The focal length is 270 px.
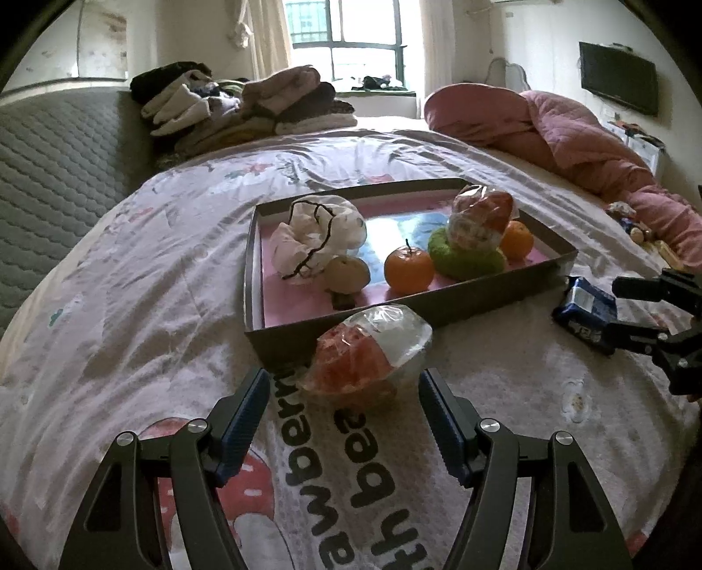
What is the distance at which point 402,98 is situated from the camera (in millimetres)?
2313

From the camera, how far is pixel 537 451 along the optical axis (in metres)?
0.06

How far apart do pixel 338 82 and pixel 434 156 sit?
2.79 m

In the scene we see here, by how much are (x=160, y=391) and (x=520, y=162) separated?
0.93 metres

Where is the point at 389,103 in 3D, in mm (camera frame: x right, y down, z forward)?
(460, -2128, 2334)

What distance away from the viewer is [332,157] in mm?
559

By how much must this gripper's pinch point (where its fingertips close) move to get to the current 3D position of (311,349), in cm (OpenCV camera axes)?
(-2.2, -0.4, 3.6)

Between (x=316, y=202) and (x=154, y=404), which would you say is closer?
(x=154, y=404)

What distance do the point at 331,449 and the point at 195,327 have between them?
0.488 ft

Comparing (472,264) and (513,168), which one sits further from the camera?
(513,168)

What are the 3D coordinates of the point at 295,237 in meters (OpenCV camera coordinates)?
(-0.045, -0.056, 0.233)

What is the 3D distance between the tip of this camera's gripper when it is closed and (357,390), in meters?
0.01

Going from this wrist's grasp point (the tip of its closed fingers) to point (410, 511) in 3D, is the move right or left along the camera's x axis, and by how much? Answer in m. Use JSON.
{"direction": "right", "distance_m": 0.031}

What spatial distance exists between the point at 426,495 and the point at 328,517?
0.05 metres

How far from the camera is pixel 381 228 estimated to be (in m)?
0.29

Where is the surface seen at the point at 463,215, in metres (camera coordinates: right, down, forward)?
(0.094, -0.068, 0.196)

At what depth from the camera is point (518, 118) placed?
606 mm

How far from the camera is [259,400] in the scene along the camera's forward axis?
0.325 ft

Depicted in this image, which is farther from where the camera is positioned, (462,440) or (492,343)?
(492,343)

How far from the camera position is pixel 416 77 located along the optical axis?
2.23 meters

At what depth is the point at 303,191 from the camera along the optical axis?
40.8 cm

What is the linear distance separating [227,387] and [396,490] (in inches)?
4.69

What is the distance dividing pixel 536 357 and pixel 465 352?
0.06 m

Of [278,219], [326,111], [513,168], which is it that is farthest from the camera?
[326,111]

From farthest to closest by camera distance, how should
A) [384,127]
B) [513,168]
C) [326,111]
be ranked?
[326,111], [384,127], [513,168]

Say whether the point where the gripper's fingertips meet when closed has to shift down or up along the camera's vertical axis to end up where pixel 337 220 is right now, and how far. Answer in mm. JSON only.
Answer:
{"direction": "up", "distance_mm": 96}

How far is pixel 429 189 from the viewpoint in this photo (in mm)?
357
